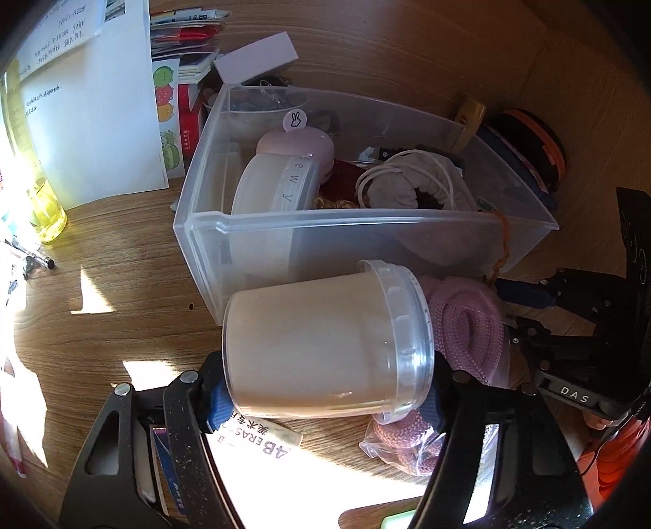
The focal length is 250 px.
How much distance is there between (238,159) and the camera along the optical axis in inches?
7.74

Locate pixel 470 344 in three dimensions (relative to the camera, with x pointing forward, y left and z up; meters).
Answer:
(0.119, -0.081, -0.046)

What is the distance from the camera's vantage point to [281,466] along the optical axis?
0.285 feet

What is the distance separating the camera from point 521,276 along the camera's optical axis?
20.1cm

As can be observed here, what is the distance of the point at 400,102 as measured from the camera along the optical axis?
300 mm

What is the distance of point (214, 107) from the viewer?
0.116 m

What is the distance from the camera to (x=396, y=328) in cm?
7.7

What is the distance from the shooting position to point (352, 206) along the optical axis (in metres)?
0.163

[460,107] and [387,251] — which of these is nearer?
[387,251]

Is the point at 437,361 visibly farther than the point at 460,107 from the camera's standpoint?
No

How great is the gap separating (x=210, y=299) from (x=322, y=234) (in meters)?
0.059

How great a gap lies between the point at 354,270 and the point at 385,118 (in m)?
0.171

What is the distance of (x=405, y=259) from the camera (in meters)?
0.118

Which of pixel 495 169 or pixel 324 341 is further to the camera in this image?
pixel 495 169

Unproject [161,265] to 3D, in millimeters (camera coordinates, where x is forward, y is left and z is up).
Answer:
(136, 106, -1)

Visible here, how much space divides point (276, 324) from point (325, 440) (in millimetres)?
70

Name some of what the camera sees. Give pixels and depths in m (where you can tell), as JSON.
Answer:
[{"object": "clear plastic bin", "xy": [366, 222]}, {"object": "white roll", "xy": [277, 187], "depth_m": 0.096}, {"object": "pink case", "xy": [297, 143], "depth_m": 0.163}, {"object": "cream lidded tub", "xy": [326, 346], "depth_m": 0.076}]

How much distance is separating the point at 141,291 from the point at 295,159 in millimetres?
119
